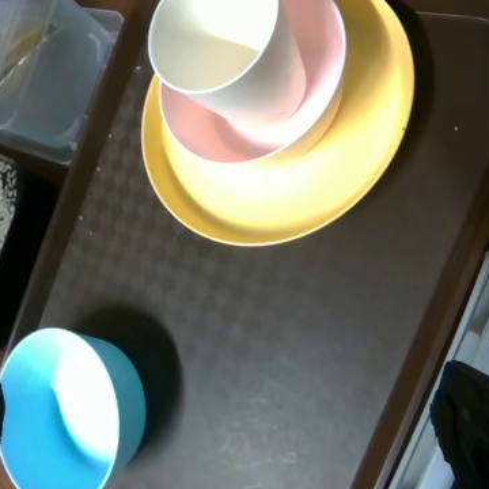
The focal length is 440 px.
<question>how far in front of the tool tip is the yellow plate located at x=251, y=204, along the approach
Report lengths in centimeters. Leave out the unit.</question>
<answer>20.9</answer>
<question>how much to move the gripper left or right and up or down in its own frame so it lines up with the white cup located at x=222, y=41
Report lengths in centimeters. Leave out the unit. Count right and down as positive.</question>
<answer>[0.5, -7.1]</answer>
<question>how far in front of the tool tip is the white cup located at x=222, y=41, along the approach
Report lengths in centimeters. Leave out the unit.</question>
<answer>20.8</answer>
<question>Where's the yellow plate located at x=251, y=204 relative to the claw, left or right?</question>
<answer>right</answer>
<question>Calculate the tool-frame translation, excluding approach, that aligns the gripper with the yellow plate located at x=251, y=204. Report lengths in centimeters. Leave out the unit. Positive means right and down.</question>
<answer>[2.6, 2.9]</answer>
